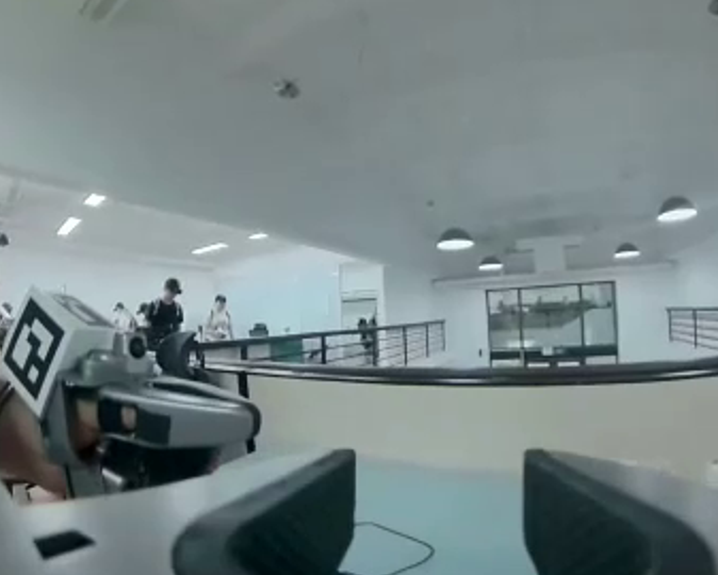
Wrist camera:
Prompt: If I drew a straight line from pixel x=531, y=203 to pixel x=224, y=209, how long would it be, in centimeters?
Response: 475

Prompt: how far pixel x=333, y=228 from pixel x=563, y=137
Report lengths in centimeters.
Response: 329

Prompt: distance pixel x=331, y=11 and pixel x=139, y=199
Report lengths in centimeters.
Response: 220

Prompt: Estimate the camera's range to pixel x=531, y=203. Report lengths in centimeters.
Response: 498

Prompt: Which is farther from the spot the photo was taken from, pixel x=333, y=228 or pixel x=429, y=126?
Response: pixel x=333, y=228

Prompt: Find the depth of pixel x=563, y=137. Report lengths in centimeters.
Response: 329

